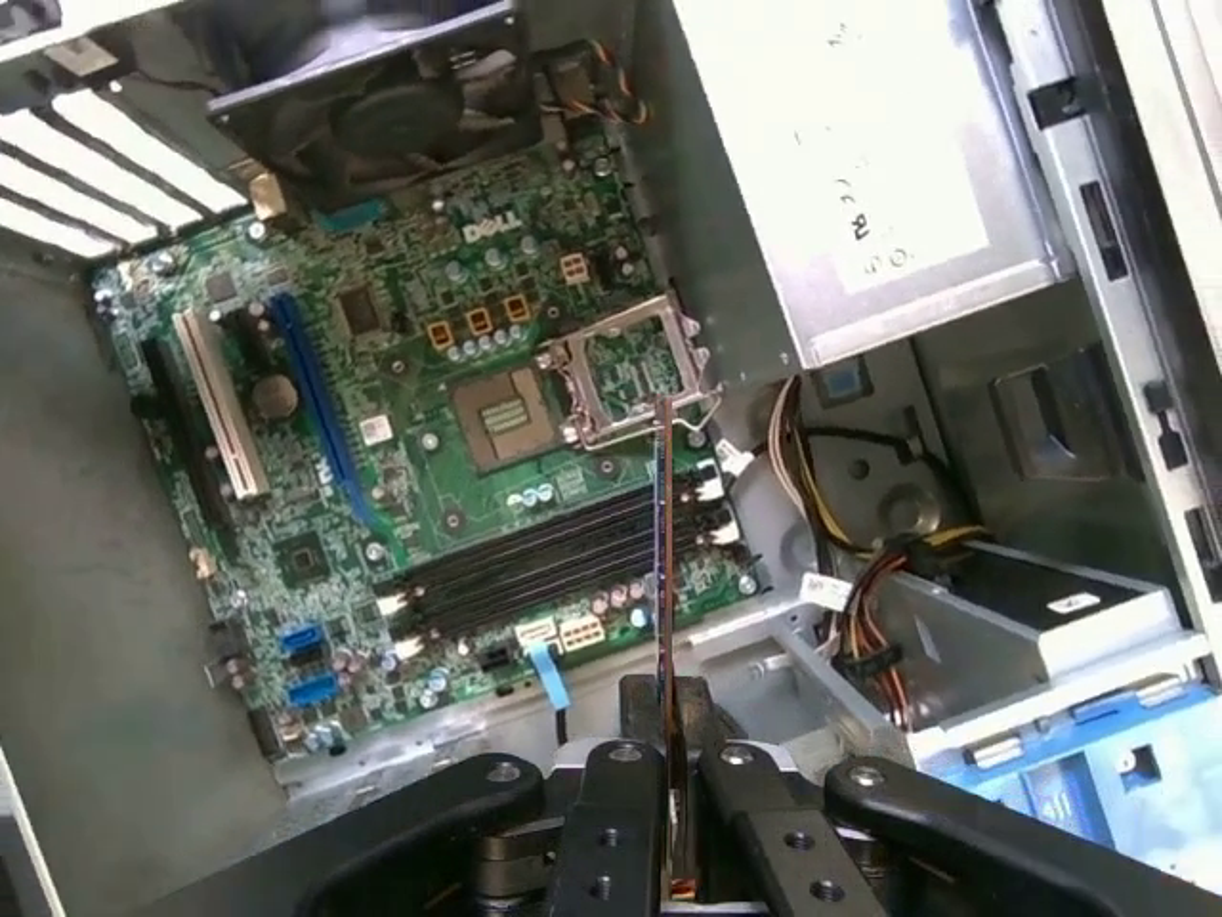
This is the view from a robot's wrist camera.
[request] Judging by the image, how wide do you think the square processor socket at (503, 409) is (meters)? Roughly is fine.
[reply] 0.04
